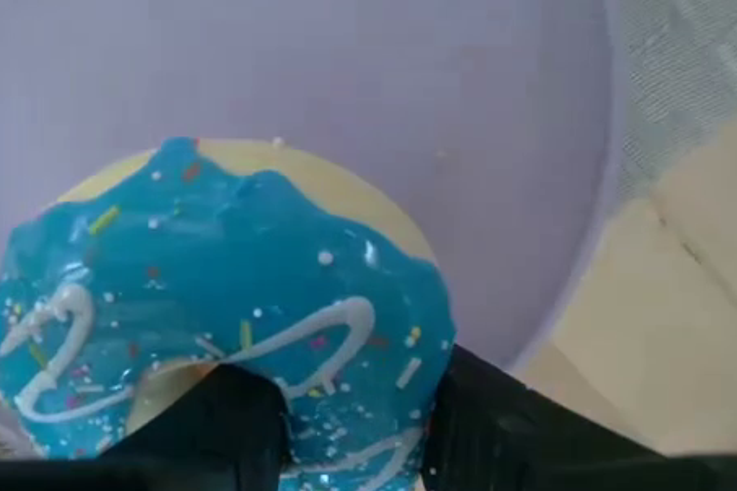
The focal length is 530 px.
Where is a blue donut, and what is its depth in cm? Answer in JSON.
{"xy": [223, 350], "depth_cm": 7.4}
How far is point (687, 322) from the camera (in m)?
0.157
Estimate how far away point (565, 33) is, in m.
0.120
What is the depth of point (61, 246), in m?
0.075
